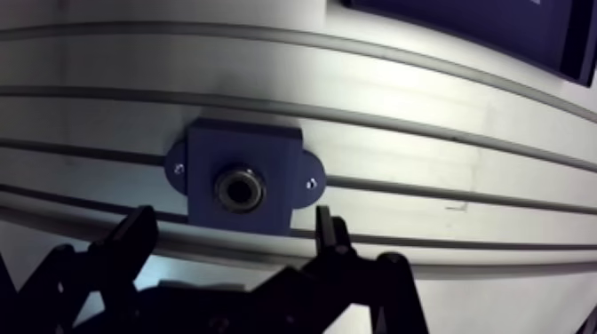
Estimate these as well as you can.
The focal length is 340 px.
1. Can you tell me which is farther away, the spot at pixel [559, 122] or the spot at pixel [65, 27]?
spot at pixel [559, 122]
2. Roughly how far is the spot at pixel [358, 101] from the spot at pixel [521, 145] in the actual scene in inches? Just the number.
6.1
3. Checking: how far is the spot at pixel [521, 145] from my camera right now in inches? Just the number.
9.7
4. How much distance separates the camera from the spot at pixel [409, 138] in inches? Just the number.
9.5
